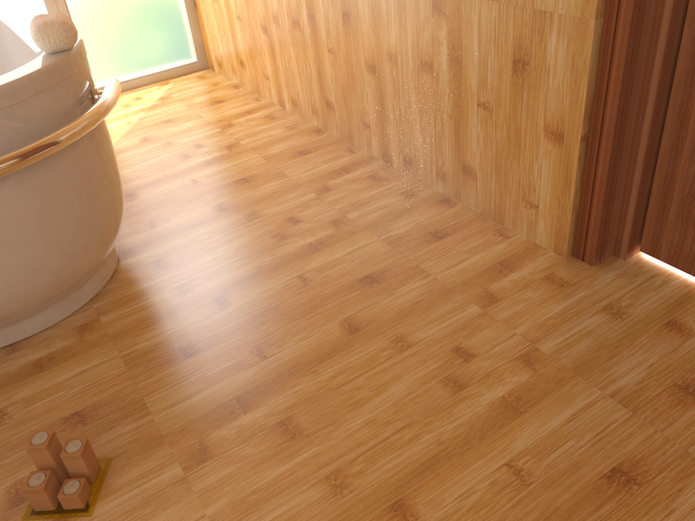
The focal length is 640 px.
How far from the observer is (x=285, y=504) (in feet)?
4.04

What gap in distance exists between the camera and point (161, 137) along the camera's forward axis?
112 inches

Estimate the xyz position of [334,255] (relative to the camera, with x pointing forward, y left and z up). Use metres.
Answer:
(1.93, 0.04, 0.02)

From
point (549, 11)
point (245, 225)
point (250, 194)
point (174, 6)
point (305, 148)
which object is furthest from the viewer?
point (174, 6)

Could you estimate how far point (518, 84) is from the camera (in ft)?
5.60

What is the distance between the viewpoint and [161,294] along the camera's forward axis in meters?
1.85

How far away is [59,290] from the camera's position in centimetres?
167

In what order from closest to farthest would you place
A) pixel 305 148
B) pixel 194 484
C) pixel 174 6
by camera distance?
pixel 194 484
pixel 305 148
pixel 174 6

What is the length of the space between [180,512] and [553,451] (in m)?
0.75

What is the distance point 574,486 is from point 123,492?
2.91 feet

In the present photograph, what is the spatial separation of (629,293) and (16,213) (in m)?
1.52

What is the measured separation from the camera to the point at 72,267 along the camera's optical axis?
165 cm

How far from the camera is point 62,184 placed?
152 cm

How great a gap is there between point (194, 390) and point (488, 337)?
28.6 inches

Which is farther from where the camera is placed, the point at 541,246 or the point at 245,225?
the point at 245,225

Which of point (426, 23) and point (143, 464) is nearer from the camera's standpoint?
point (143, 464)

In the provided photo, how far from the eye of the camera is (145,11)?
3380mm

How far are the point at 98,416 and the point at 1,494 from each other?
0.25 meters

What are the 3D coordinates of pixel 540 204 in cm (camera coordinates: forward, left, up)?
(181, -55, 16)

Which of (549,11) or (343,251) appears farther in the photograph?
(343,251)

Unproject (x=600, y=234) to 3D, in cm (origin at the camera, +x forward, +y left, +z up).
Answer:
(172, -68, 7)

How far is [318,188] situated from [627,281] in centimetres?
109

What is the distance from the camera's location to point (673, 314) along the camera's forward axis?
1.58m
